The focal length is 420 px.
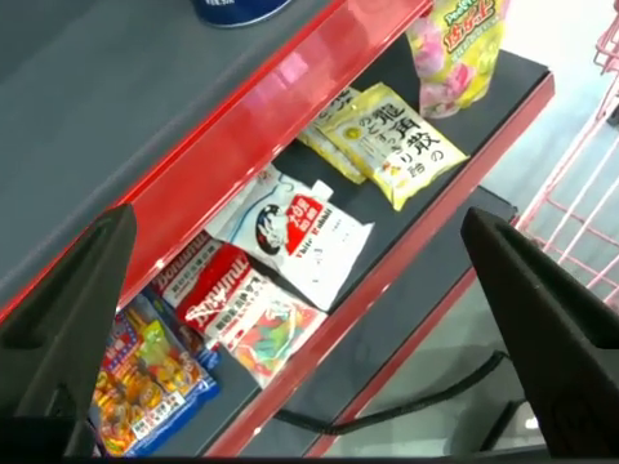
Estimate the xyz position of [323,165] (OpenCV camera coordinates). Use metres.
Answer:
(0.020, -0.103, 0.668)

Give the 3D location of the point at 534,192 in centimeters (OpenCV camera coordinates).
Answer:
(56.0, -9.7, 111.2)

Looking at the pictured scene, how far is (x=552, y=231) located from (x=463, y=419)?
48.9cm

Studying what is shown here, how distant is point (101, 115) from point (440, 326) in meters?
0.95

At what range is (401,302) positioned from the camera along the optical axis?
3.102 ft

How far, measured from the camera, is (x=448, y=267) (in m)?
0.96

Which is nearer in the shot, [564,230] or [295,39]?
[295,39]

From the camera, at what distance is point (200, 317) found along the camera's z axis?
0.55 m

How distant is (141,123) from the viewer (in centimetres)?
20.8

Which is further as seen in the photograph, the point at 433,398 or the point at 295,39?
the point at 433,398

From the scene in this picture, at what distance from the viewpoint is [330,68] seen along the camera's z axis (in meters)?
0.23

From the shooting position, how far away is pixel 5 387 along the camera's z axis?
6.6 centimetres

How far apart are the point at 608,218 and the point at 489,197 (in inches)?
12.91

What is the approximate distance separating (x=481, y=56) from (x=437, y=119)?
0.10m

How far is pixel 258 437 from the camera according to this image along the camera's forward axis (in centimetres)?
88.3

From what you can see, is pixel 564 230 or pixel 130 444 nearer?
pixel 130 444

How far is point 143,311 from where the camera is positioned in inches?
22.92

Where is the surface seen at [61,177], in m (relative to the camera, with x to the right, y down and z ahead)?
(-0.127, -0.028, 0.204)

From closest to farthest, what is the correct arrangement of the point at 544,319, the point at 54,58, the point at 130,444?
the point at 544,319, the point at 54,58, the point at 130,444

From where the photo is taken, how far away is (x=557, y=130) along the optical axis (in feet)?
3.85

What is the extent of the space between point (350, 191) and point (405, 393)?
1.871 ft

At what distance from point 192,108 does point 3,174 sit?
116mm

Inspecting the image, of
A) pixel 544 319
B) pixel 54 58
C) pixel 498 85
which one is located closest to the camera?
pixel 544 319
